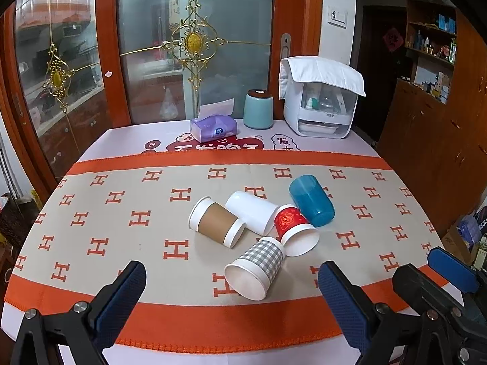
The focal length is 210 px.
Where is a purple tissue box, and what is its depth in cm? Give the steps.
Pixel: (213, 128)
Endpoints: (190, 132), (236, 123)
Size in pixels = √((236 − 190)² + (132 − 123)²) = 47 px
Actual size ≈ 15.5 cm
Depth = focal length × actual size / size in pixels = 210 × 15.5 / 47 = 69.3 cm
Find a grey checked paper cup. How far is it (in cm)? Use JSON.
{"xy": [256, 268], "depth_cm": 27.2}
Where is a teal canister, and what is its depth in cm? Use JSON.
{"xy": [258, 109], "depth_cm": 67.2}
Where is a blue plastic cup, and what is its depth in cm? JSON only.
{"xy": [312, 200], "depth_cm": 38.9}
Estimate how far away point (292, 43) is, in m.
0.593
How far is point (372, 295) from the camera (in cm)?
28.8
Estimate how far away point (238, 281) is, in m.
0.297
